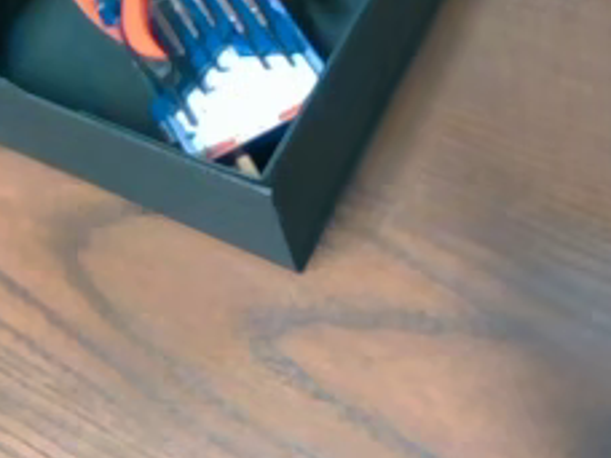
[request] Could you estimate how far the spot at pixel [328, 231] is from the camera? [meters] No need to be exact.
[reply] Looks like 0.38 m.
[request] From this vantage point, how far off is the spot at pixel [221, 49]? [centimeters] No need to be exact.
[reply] That's 39 cm.
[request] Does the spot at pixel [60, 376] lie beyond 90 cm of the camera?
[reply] No.
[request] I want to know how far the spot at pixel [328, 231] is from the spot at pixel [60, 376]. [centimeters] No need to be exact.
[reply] Just about 12 cm.
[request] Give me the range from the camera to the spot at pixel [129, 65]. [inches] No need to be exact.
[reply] I'd estimate 17 in.
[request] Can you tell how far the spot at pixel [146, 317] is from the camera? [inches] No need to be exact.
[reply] Its depth is about 14 in.
